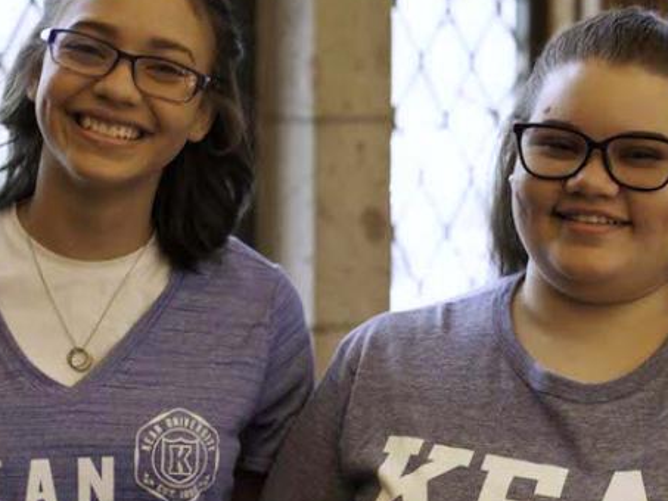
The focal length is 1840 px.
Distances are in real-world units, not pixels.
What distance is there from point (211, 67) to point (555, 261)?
1.42 feet

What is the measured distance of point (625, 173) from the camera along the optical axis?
1808 mm

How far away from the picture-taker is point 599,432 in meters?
1.82

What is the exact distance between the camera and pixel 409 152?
3265 millimetres

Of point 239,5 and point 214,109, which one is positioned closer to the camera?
point 214,109

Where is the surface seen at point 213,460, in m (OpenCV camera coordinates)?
(-0.13, 0.22, 1.91)

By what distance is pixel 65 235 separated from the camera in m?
1.92

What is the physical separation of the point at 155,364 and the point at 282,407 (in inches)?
7.2

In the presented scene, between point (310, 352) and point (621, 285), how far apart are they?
1.31 feet

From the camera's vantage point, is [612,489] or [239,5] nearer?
[612,489]

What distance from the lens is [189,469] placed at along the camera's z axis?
1.89 meters

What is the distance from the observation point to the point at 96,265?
194 cm

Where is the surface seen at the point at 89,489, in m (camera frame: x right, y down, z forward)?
(-0.24, 0.24, 1.84)

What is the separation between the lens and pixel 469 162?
3358 mm

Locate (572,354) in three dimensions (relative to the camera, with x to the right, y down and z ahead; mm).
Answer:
(246, 107, 1889)

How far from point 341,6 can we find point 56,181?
106 cm

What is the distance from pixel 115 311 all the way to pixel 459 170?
1500 mm

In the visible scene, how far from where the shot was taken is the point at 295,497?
1.97 metres

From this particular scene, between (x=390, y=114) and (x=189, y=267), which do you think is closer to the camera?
(x=189, y=267)

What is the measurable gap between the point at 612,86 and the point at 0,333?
666mm

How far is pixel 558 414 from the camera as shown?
1.84 metres
